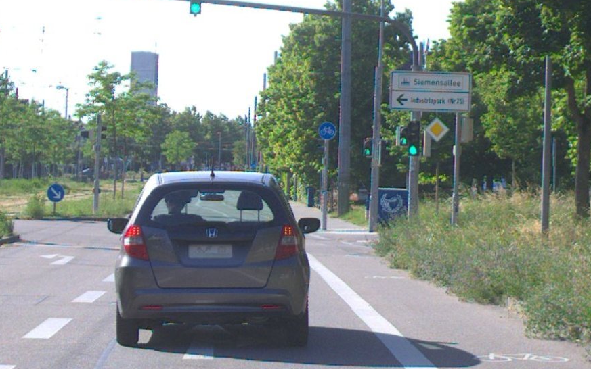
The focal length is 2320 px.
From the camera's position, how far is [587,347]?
67.2 feet

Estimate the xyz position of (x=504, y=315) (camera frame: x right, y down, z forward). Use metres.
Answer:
(2.27, 1.43, 25.33)

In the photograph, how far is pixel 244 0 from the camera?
5306 centimetres

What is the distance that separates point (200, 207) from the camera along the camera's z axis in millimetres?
20836

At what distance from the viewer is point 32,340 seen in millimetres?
20468

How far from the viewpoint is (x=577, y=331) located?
2123 centimetres

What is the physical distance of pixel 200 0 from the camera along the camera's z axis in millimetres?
53110

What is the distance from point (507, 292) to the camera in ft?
90.7

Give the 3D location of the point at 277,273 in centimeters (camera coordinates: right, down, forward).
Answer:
(-15, 72, 1898)

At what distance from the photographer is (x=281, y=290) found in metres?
19.0

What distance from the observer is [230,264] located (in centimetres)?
1899

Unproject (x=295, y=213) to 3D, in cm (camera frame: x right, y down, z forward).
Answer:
(0, 24, 1913)
